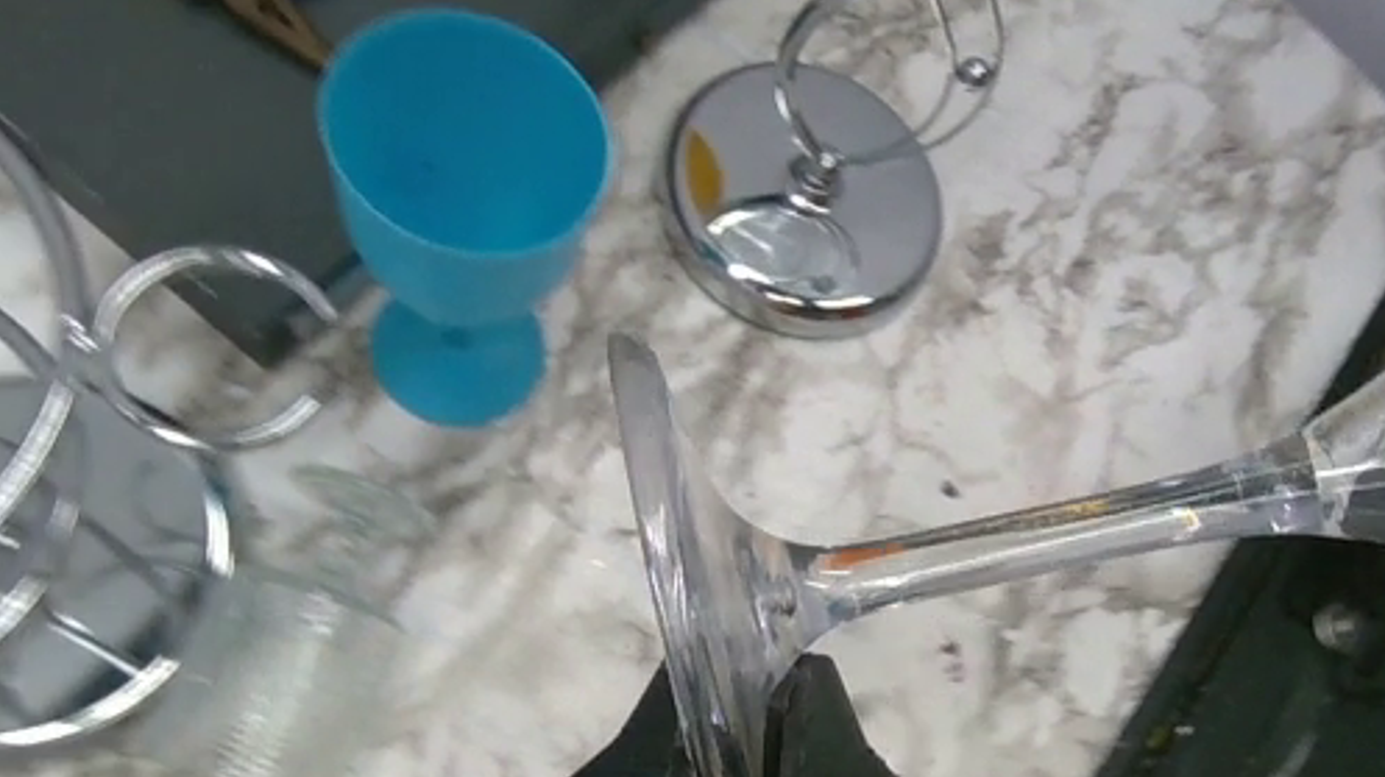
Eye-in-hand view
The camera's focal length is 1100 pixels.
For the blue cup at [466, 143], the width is 0.080 m.
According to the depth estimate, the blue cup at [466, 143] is 0.382 m from the camera.
